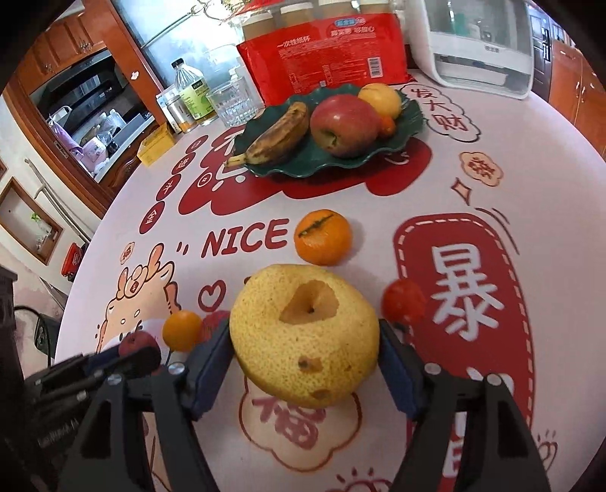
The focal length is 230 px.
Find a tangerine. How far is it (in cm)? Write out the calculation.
Pixel: (323, 235)
Opposite edges: (293, 236), (352, 239)
Span in the image = √((352 − 293)² + (239 − 236)²) = 59 px
True span ≈ 3.8 cm
Depth = focal length × true span / span in the image = 230 × 3.8 / 59 = 14.8 cm
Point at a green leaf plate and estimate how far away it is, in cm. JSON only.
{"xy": [412, 114], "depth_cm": 20.4}
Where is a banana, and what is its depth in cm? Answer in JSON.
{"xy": [278, 134], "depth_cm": 21.8}
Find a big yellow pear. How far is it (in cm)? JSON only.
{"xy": [305, 337], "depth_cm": 8.4}
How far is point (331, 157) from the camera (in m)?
0.220
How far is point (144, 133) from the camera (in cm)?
115.9
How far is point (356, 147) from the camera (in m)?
0.185
